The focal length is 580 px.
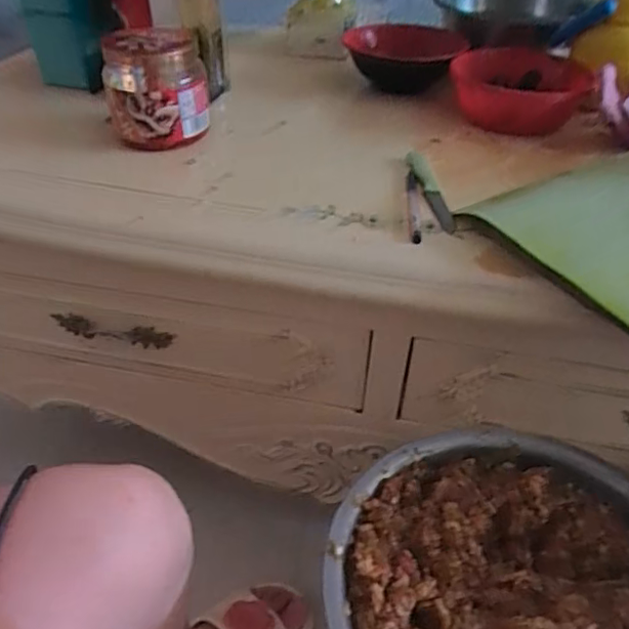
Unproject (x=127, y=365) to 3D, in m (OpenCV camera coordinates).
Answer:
(-0.219, 0.060, 0.678)

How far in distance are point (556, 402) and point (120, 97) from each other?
0.55 metres

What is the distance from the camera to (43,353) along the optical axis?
0.70 metres

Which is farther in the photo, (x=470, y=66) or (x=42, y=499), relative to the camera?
(x=470, y=66)

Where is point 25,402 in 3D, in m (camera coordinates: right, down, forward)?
(-0.384, 0.117, 0.765)

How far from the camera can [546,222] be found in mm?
535

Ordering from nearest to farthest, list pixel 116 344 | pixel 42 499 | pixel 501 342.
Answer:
pixel 42 499 → pixel 501 342 → pixel 116 344

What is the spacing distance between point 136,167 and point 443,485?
0.46 meters

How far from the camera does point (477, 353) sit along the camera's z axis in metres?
0.55

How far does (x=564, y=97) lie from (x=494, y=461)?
0.46 metres

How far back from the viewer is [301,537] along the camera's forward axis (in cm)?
85.9

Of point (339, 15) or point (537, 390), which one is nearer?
point (537, 390)

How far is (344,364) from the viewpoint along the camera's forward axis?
0.60 meters

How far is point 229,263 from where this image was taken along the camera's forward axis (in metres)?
0.53

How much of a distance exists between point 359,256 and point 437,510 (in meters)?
0.23

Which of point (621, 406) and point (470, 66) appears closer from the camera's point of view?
point (621, 406)

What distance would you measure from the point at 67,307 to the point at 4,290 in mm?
71

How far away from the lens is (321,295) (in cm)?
53.9

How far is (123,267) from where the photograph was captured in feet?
1.88

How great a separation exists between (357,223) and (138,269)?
0.710 ft

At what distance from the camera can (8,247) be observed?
0.59 meters

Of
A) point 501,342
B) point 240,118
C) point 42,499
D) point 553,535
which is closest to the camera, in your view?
point 42,499

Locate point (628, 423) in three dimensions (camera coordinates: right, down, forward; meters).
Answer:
(0.308, 0.107, 0.568)
